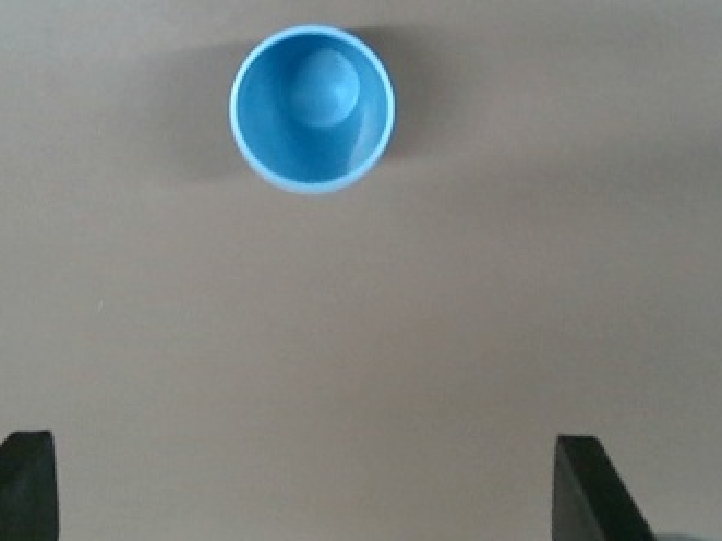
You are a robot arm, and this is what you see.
(1) if the hand moves 180 mm straight ahead, does it still fall short of the small round light-blue cup at pixel (310, 92)
Solution: Yes.
(2) Up or down, going by the wrist camera, to point the end effector at the small round light-blue cup at pixel (310, 92)?
Solution: Up.
